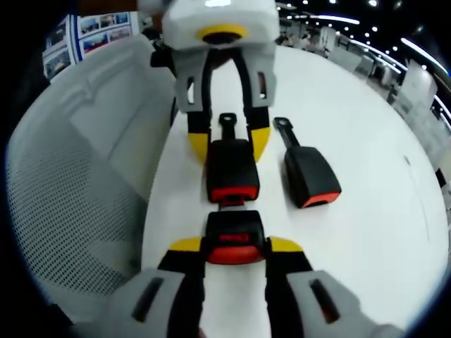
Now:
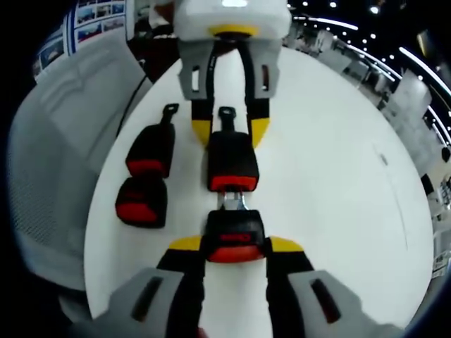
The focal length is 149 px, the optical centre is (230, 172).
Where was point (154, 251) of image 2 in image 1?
[246, 282]
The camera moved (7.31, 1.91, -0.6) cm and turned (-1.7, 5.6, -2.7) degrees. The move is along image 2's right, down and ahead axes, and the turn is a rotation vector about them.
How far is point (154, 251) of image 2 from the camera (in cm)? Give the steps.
Match in image 1: (246, 282)
Lens distortion: too large to triangulate
Estimated depth ≈ 11.7 cm
